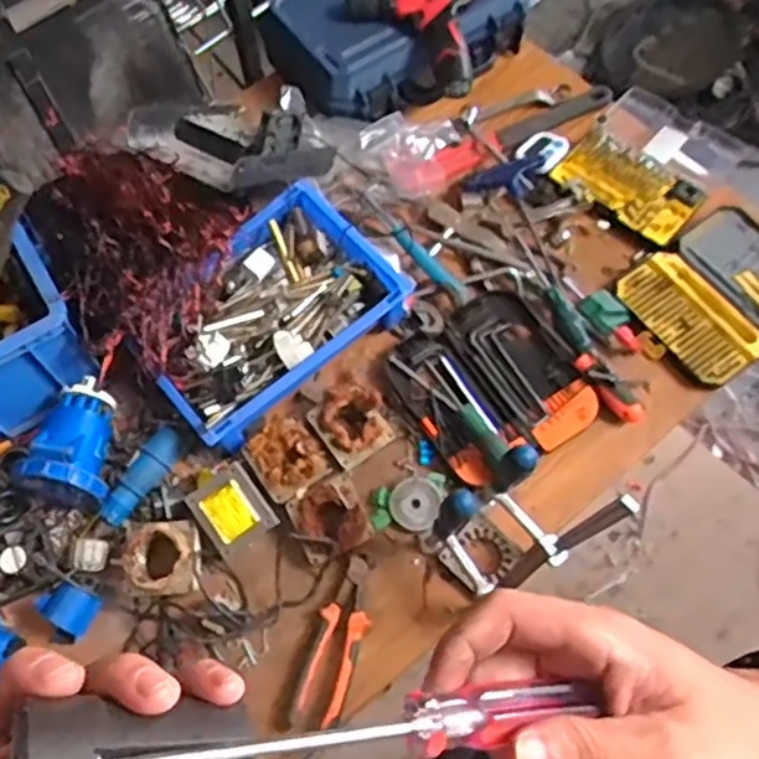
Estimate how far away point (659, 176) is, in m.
1.07
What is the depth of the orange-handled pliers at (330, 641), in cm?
84.0
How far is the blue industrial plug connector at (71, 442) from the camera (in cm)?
88.7
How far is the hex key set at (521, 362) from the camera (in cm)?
95.7
